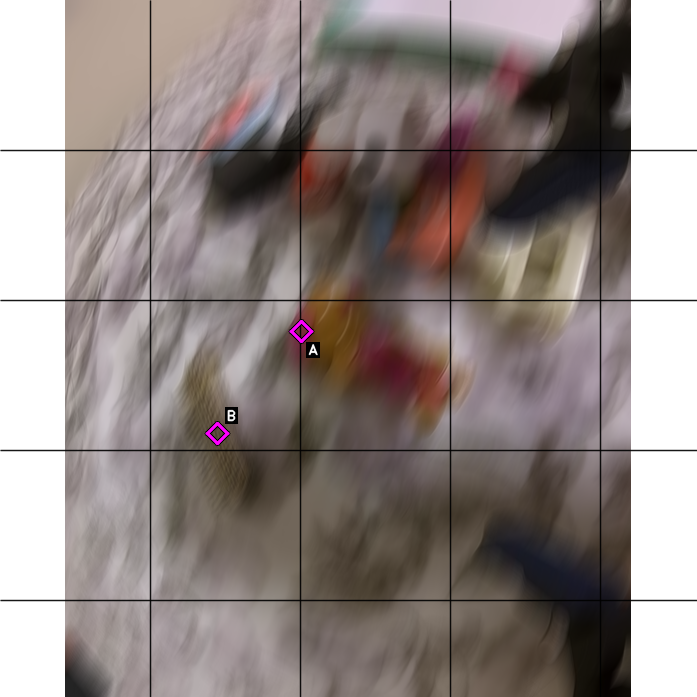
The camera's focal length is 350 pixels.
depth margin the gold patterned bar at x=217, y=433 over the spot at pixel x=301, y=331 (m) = 0.029
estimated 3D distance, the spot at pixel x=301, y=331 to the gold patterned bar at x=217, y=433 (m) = 0.081
